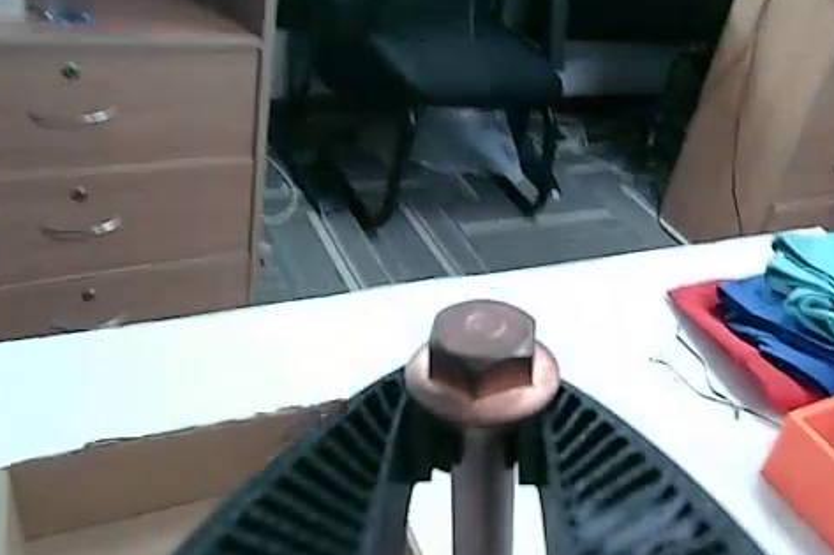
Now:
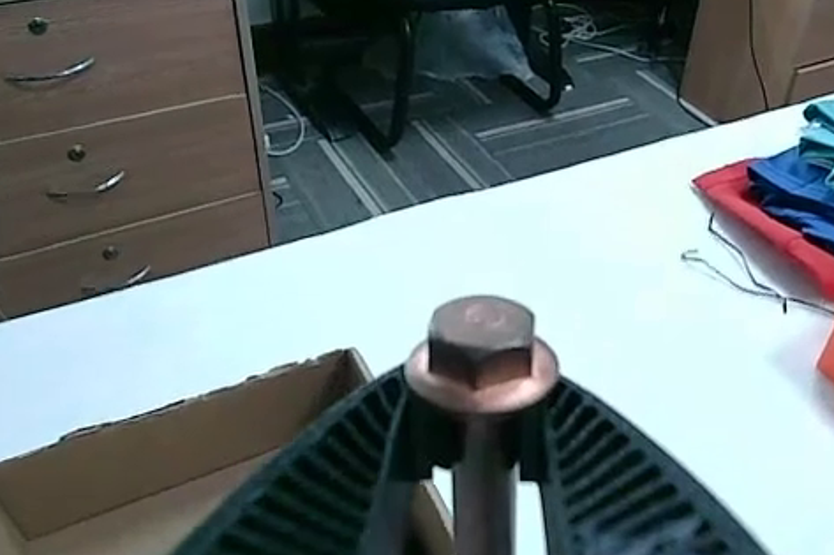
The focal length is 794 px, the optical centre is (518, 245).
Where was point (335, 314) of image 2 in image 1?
[331, 370]
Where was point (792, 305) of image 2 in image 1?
[744, 415]
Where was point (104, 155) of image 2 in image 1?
[106, 199]
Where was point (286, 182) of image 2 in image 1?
[270, 247]
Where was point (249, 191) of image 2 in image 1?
[237, 251]
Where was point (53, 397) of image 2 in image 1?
[65, 412]
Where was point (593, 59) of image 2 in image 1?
[582, 169]
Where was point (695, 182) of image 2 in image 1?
[669, 294]
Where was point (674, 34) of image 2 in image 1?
[660, 156]
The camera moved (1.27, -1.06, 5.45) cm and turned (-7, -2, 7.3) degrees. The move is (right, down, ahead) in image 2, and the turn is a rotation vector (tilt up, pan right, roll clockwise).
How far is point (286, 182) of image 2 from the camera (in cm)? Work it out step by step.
Same point in image 1: (270, 247)
Lens distortion: small
Corrected for the turn = (270, 247) rotated by (7, 2, -7.3) degrees = (295, 180)
Shift in x = 295 - 286 = 9 px, too small to triangulate
Depth by eye ≈ 198.1 cm
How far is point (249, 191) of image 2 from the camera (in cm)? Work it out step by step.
Same point in image 1: (237, 251)
Lens distortion: small
Corrected for the turn = (237, 251) rotated by (7, 2, -7.3) degrees = (264, 188)
Shift in x = 264 - 249 = 15 px
Pixels from centre = 264 - 518 = -254 px
Depth = (focal length * move right - pixels from centre * move ahead) / shift = (794 * 1.27 - (-254) * 5.45) / 15 = (1008.38 - (-1384.3)) / 15 = 2392.68 / 15 = 159.5 cm
